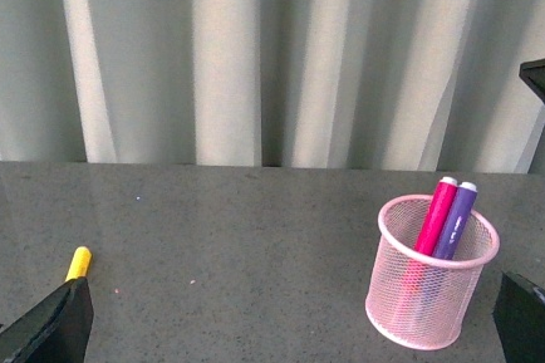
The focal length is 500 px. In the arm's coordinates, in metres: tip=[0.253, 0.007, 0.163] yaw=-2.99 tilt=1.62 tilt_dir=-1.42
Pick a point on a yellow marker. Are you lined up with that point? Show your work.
Yellow marker: pixel (80, 263)
Where the gripper would land if lowered vertically: below the picture
Offset right in the picture: about -0.154 m
Offset up in the picture: about 0.306 m
Picture right, in the arm's axes = (cos(yaw), sin(yaw)) = (cos(-2.99), sin(-2.99)) = (-0.989, -0.151)
Picture up, in the arm's axes = (-sin(yaw), cos(yaw)) = (0.151, -0.989)
Move = offset right * picture right + offset up * picture up = -0.154 * (-0.989, -0.151) + 0.306 * (0.151, -0.989) = (0.199, -0.279) m
New position = tip + move = (0.253, 0.007) + (0.199, -0.279) = (0.452, -0.272) m
Length of the move = sqrt(0.199^2 + (-0.279)^2) = 0.343 m
Lined up (within 0.02 m)? 0.343 >= 0.02, so no
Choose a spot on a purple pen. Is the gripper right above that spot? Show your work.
Purple pen: pixel (465, 194)
Where the gripper would land if lowered vertically: below the picture
Offset right in the picture: about 0.152 m
Offset up in the picture: about 0.231 m
Picture right, in the arm's axes = (cos(yaw), sin(yaw)) = (cos(-2.99), sin(-2.99)) = (-0.989, -0.151)
Picture up, in the arm's axes = (-sin(yaw), cos(yaw)) = (0.151, -0.989)
Move = offset right * picture right + offset up * picture up = 0.152 * (-0.989, -0.151) + 0.231 * (0.151, -0.989) = (-0.115, -0.251) m
New position = tip + move = (0.253, 0.007) + (-0.115, -0.251) = (0.138, -0.244) m
Length of the move = sqrt((-0.115)^2 + (-0.251)^2) = 0.276 m
Lined up (within 0.02 m)? 0.276 >= 0.02, so no
